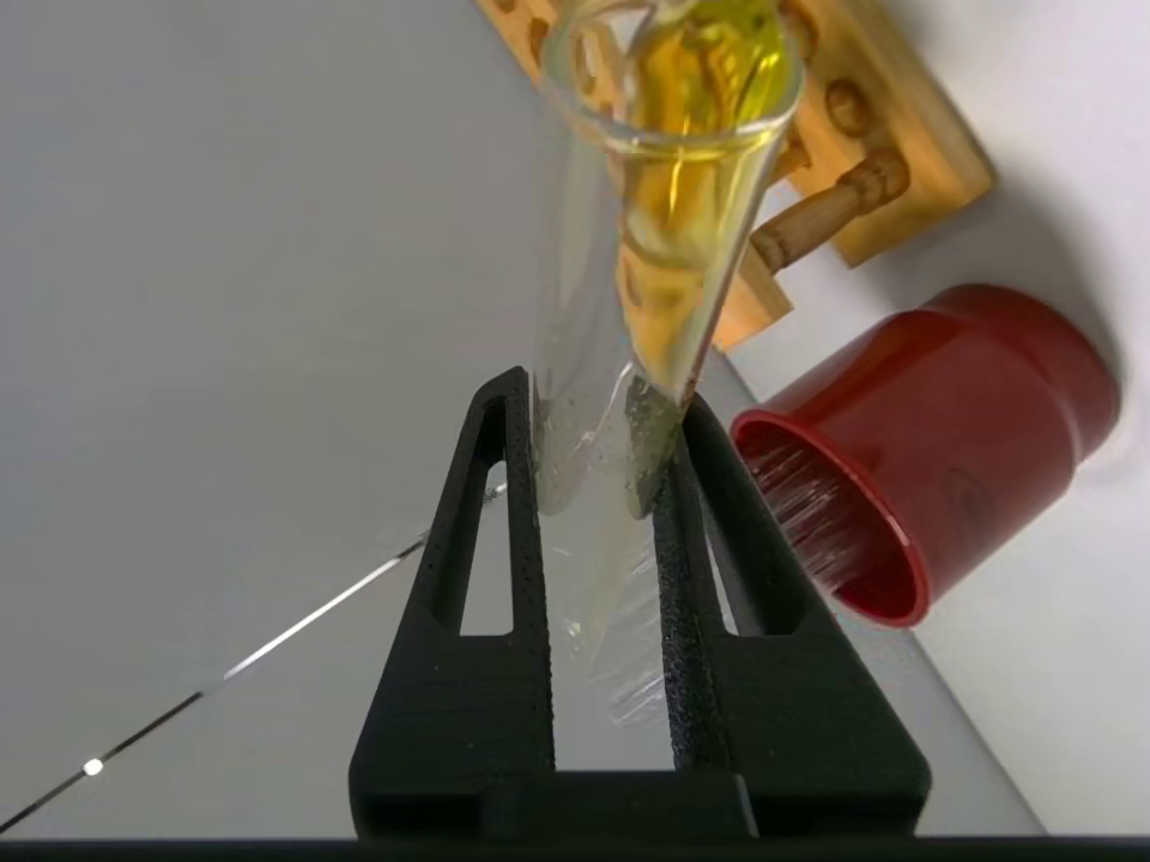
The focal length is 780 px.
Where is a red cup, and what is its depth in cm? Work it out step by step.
Position in the image: (948, 417)
Edge pixels: (866, 331), (1005, 540)
Span in the image = √((1005 - 866)² + (540 - 331)²) = 251 px
Physical span ≈ 7.6 cm
Distance from the camera = focal length · physical span / span in the image = 780 · 7.6 / 251 = 23.6 cm
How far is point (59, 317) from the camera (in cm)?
38.9
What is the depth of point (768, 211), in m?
0.328
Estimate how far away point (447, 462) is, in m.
0.415
